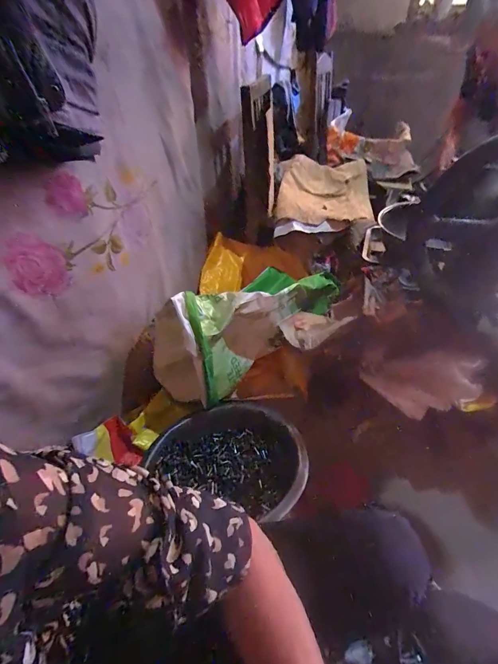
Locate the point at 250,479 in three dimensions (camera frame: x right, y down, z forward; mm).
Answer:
(4, 385, 828)

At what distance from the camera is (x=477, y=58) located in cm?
124.6

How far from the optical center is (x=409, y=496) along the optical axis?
2.926 ft

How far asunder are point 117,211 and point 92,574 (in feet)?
2.327

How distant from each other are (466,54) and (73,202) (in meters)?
1.659

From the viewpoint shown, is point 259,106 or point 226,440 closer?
point 226,440

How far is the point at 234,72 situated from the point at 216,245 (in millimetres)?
743

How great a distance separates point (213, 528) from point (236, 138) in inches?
54.12

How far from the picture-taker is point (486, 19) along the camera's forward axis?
1.122m

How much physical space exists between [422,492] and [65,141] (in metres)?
1.127

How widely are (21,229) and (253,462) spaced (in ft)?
2.405

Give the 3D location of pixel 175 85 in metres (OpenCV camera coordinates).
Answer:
(-0.216, -0.720, 0.928)

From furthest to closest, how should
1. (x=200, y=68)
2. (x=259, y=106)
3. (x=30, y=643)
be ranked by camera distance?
1. (x=259, y=106)
2. (x=200, y=68)
3. (x=30, y=643)

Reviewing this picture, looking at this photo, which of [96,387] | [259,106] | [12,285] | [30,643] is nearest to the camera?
[30,643]

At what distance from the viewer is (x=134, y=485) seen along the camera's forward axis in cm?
24.8

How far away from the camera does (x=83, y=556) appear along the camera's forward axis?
19.4 cm

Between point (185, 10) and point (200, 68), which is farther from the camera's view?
point (200, 68)

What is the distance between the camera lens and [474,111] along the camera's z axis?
1.398m

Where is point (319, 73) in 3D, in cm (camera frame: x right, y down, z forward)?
(33.1, -121.6, 149.1)

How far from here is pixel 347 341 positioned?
100.3cm

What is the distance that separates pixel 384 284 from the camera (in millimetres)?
933

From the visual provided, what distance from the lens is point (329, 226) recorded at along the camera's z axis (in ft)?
3.727

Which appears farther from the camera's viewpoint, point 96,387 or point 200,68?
point 200,68
